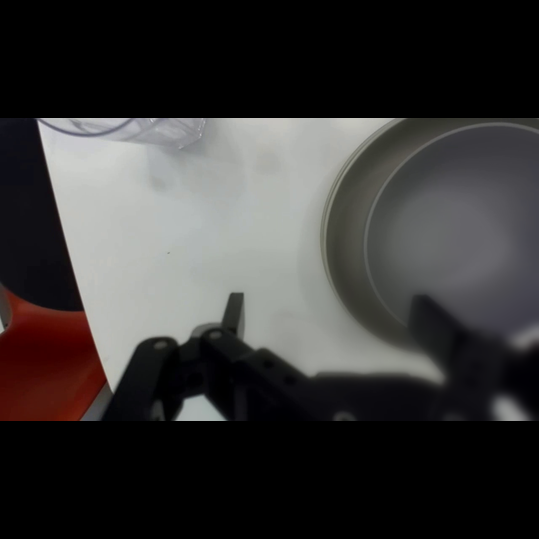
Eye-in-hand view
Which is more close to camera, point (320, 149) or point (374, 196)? point (374, 196)
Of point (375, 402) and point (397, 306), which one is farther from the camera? point (397, 306)
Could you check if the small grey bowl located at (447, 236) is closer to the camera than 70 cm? yep
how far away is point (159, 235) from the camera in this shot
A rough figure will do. 34 cm
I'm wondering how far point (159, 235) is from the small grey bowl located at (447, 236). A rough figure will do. 30 cm
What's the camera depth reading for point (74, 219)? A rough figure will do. 34 cm
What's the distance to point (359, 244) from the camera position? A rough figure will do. 25 cm
